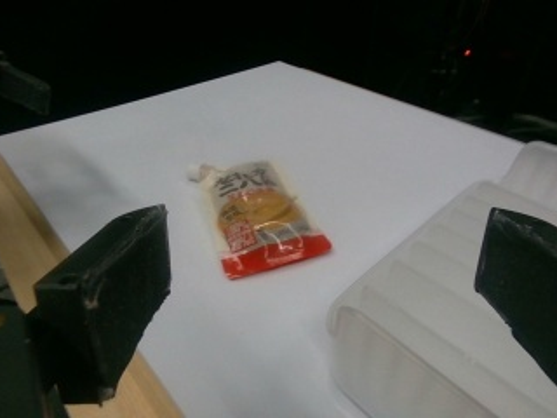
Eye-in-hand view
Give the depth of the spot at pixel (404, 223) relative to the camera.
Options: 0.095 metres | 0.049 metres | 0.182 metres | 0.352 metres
0.352 metres
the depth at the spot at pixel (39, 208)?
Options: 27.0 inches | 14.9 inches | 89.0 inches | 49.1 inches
14.9 inches
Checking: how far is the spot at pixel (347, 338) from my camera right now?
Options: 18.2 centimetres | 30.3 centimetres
18.2 centimetres
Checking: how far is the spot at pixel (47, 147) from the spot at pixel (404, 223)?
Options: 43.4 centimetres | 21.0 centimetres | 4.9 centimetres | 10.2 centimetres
43.4 centimetres
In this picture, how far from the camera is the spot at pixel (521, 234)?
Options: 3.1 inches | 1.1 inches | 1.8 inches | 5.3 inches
3.1 inches
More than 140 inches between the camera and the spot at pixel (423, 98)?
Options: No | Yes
No
